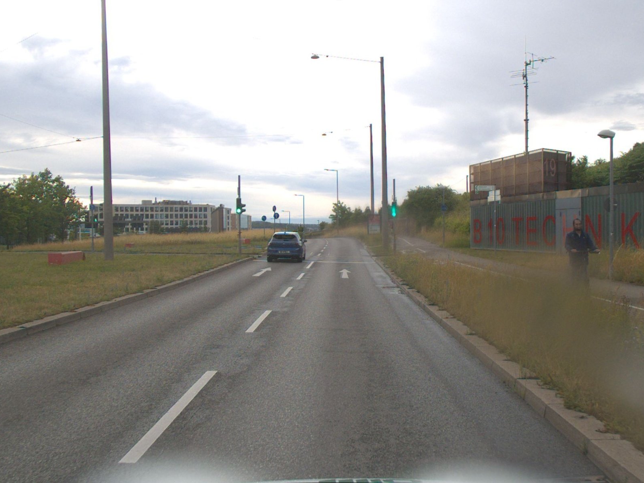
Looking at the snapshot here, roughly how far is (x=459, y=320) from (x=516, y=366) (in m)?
3.83

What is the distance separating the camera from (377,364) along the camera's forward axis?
7.79m

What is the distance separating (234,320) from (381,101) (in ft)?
104

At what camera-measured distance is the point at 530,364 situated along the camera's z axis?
22.2ft

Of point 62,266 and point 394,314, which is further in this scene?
point 62,266

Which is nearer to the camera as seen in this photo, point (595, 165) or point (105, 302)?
point (105, 302)

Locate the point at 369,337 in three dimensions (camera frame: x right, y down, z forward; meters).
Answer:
(0.71, 1.37, 9.69)

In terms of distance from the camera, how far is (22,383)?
21.4 ft

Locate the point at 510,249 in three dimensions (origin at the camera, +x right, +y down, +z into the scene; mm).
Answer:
(10610, 447, 36289)

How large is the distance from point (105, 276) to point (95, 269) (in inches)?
105

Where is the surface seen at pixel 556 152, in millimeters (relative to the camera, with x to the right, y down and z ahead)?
(12677, -4605, 34898)

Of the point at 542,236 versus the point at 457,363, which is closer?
the point at 457,363

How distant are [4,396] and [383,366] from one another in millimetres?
3967

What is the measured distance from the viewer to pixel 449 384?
6767 mm

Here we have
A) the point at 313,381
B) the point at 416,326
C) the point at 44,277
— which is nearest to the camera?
the point at 313,381

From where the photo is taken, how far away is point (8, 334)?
9.15 m

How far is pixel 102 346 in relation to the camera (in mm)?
8689

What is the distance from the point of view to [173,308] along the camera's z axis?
1315 centimetres

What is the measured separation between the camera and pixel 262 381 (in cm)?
680

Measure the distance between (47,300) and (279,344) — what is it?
593cm

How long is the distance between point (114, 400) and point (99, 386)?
55cm

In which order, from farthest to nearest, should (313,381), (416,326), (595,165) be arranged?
(595,165) > (416,326) > (313,381)

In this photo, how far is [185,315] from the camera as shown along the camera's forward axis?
12095 mm
